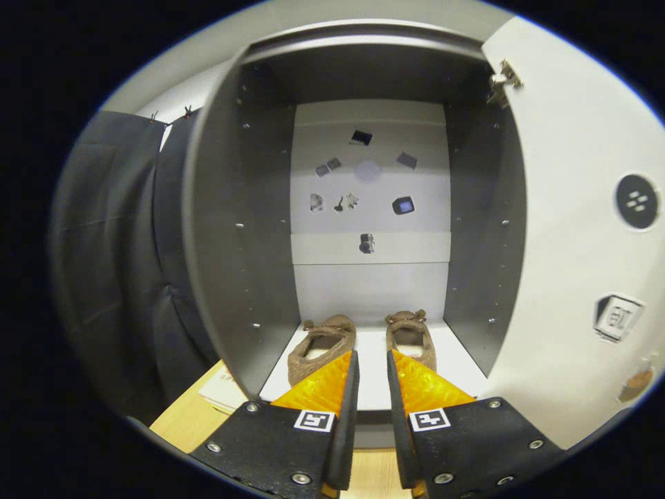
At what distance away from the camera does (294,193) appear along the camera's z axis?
0.478 metres

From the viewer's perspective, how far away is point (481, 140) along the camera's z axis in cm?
25.7

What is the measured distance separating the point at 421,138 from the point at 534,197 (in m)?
0.356

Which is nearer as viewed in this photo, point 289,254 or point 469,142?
point 469,142

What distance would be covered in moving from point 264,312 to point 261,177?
0.830 feet

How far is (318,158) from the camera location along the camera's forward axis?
0.464 metres

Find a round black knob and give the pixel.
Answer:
(636, 202)

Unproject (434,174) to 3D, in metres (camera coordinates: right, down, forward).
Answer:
(0.215, -0.190, 0.434)

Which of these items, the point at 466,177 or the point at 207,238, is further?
the point at 466,177

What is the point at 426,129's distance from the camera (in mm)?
424

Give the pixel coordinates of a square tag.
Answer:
(617,317)

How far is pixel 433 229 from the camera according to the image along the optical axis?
1.463 ft

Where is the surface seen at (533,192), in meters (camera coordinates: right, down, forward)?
(0.198, -0.072, 0.155)

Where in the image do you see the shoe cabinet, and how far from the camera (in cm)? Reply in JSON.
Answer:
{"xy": [247, 229], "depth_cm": 31.9}

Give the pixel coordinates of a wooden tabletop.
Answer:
[188, 423]

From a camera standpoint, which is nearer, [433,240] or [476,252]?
[476,252]

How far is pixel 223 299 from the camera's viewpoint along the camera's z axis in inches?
9.96

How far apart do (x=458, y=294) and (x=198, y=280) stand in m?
0.429

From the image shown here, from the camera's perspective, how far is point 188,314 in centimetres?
83.9

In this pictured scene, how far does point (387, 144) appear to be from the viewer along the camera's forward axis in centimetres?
44.3

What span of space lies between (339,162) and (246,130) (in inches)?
9.12
